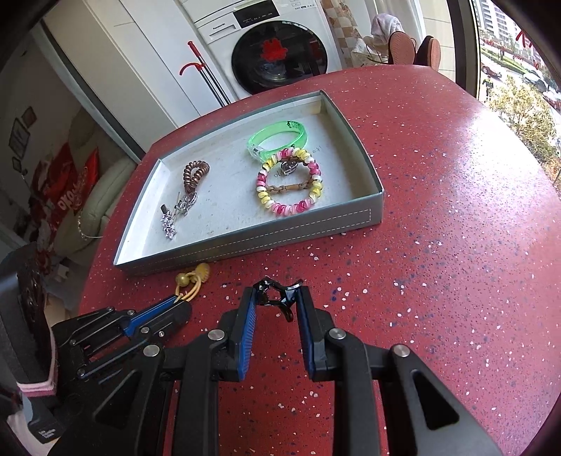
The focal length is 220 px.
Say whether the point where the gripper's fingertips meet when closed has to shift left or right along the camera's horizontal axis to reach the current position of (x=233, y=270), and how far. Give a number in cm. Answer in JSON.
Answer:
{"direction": "left", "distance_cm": 3.7}

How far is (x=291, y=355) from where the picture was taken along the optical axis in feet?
0.43

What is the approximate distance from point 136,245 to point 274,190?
0.20 metres

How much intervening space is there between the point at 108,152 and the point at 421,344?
5.373 ft

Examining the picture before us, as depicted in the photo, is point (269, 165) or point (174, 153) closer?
point (269, 165)

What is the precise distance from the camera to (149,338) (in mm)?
120

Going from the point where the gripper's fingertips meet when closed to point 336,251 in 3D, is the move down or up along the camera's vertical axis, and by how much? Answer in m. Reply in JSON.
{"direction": "up", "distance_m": 0.027}

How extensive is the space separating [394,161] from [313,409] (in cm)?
22.3

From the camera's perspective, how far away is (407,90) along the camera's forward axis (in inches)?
9.41

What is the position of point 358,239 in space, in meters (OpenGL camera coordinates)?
(0.064, 0.000, -0.158)

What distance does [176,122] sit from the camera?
86.6 cm

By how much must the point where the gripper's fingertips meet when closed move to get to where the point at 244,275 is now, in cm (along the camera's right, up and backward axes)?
(-2.7, 0.6, -4.9)

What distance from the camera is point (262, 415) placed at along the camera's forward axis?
4.48 inches

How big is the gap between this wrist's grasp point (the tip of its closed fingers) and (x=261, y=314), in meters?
0.04

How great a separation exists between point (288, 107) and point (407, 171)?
186 millimetres

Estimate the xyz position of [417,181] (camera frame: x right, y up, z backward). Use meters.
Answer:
(0.130, 0.054, -0.161)

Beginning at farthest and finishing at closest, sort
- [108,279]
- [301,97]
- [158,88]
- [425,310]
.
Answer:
[158,88]
[108,279]
[301,97]
[425,310]

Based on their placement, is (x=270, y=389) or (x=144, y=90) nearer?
(x=270, y=389)

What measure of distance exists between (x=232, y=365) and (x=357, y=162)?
181 millimetres

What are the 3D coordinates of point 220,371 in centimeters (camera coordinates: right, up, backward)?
(-1.9, -4.6, -6.3)

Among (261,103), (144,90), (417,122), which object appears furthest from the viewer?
(144,90)

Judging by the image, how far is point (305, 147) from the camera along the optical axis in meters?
0.23

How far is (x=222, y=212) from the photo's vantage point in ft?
0.73

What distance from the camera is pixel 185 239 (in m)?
0.23

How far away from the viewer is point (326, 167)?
20.2 cm

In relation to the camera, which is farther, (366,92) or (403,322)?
(366,92)

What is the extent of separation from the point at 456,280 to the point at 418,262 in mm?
34
